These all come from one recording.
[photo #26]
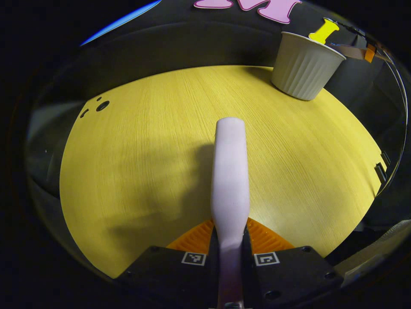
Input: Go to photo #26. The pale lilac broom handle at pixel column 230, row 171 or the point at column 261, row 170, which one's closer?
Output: pale lilac broom handle at pixel column 230, row 171
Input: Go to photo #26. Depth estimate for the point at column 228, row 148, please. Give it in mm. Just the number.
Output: 133
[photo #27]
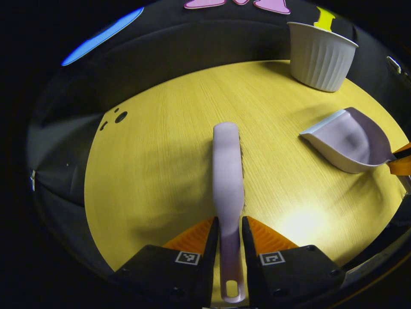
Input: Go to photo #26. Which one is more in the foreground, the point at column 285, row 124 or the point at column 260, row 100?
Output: point at column 285, row 124
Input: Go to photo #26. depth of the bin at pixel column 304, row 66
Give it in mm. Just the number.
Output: 222
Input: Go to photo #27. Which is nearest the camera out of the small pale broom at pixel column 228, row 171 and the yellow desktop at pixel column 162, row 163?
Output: small pale broom
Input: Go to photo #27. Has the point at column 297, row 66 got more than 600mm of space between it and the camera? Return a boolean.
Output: false
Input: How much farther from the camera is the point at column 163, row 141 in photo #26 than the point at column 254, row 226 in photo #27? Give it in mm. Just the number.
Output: 126
